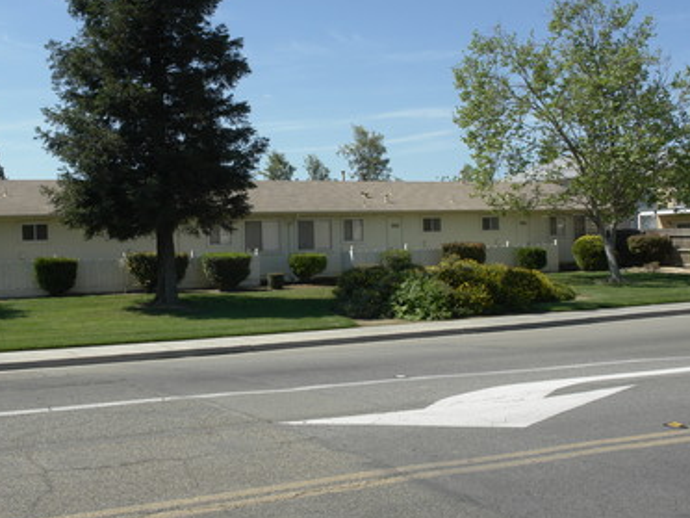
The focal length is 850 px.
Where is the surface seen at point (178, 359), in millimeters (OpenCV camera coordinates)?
(-2727, 1646, 13771)

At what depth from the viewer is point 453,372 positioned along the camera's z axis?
1168cm

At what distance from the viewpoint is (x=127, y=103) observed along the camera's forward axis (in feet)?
68.2

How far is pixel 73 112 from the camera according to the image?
21.2 metres

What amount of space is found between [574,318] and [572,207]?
1570 cm

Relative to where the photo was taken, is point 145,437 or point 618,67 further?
point 618,67

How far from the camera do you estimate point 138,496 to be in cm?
576

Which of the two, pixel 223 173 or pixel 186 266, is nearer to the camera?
pixel 223 173

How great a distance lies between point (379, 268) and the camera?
73.4 feet

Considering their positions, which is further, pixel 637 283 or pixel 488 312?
pixel 637 283

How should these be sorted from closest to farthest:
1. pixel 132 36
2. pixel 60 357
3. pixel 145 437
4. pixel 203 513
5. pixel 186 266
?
pixel 203 513 < pixel 145 437 < pixel 60 357 < pixel 132 36 < pixel 186 266

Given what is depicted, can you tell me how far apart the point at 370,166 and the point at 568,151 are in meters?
47.6

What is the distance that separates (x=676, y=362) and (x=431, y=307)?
8040 millimetres

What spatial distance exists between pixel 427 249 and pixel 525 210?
4.11m

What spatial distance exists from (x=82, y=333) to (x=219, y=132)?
7743 mm

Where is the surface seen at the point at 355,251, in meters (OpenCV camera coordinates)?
(0.35, -0.29, 32.22)

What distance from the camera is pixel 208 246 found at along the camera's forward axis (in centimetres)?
3070

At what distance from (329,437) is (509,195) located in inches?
995

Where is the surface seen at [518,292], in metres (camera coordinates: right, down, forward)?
(4.28, 0.82, 21.78)

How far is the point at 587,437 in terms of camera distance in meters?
7.56

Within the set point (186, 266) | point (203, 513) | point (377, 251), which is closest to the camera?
point (203, 513)

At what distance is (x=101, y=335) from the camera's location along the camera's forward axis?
51.7ft

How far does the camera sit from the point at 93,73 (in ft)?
69.5
